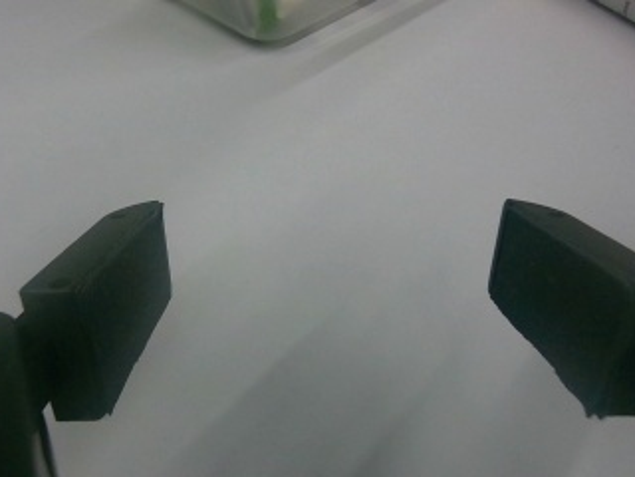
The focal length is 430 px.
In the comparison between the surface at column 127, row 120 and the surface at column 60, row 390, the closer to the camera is the surface at column 60, row 390.
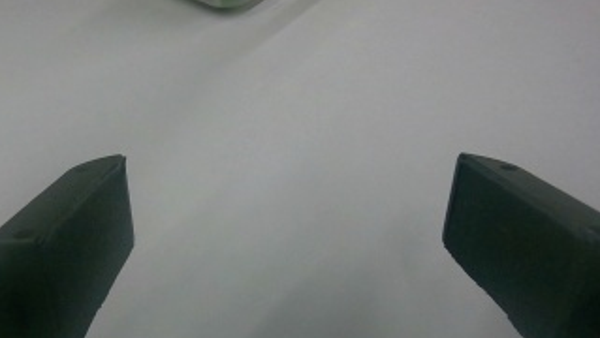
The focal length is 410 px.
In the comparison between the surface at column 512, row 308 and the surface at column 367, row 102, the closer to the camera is the surface at column 512, row 308.
